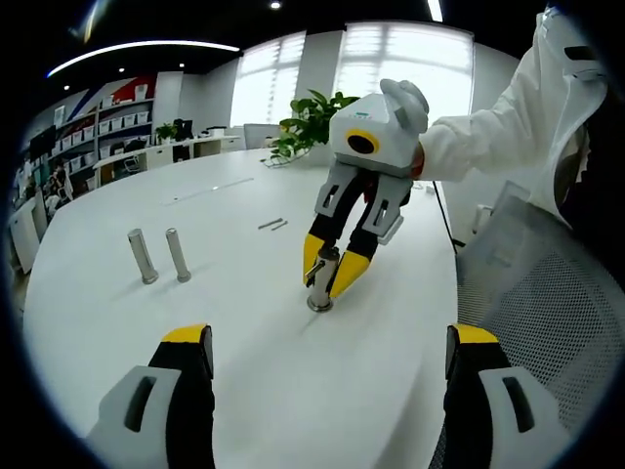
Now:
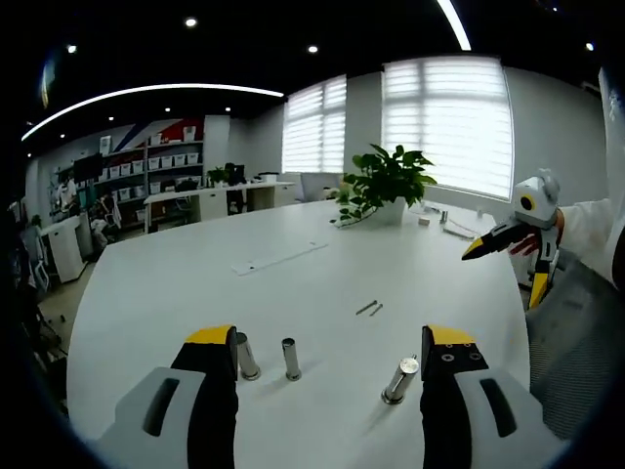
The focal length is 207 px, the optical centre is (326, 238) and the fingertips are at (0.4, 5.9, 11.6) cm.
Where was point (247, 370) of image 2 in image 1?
[146, 275]
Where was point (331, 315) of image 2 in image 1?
[234, 229]
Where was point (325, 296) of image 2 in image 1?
[234, 215]
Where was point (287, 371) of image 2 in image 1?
[177, 273]
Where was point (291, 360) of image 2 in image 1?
[178, 258]
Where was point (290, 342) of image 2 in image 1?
[173, 231]
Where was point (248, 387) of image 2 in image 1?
[145, 289]
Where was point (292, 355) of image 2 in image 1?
[177, 251]
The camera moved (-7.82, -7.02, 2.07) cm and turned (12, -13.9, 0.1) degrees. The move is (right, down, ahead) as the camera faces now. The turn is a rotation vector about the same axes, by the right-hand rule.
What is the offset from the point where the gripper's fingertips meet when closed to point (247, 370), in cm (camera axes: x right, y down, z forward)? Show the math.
In image 1: (146, 275)
Lens distortion: too large to triangulate
Estimated depth ≈ 18.7 cm
Right of the camera ≈ -8.9 cm
Down from the camera ≈ 15.0 cm
From the fingertips = (right, down, depth) − fingertips = (-8.9, 15.0, 18.7) − (0.4, 5.9, 11.6) = (-9.3, 9.1, 7.1) cm
Would the fingertips close on that exact spot? no
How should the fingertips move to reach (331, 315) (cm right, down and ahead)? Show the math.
In image 1: (234, 229)
Lens distortion: too large to triangulate
Estimated depth ≈ 32.0 cm
Right of the camera ≈ 0.9 cm
Down from the camera ≈ 12.5 cm
From the fingertips = (right, down, depth) − fingertips = (0.9, 12.5, 32.0) − (0.4, 5.9, 11.6) = (0.5, 6.6, 20.4) cm
Would the fingertips close on that exact spot? no
